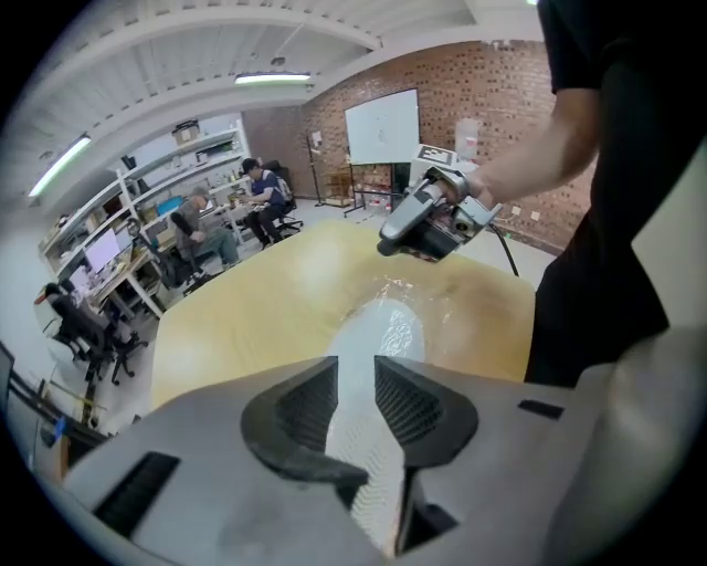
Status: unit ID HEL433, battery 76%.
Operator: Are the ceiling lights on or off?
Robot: The ceiling lights are on.
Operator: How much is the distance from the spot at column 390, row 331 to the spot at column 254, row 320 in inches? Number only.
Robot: 8.6
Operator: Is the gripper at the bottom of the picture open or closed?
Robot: It is open, with a gap between its two black jaws.
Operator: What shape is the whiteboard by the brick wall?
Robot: Rectangular
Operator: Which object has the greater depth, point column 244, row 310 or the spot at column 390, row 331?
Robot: point column 244, row 310
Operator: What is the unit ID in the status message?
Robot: The unit ID is HEL433.
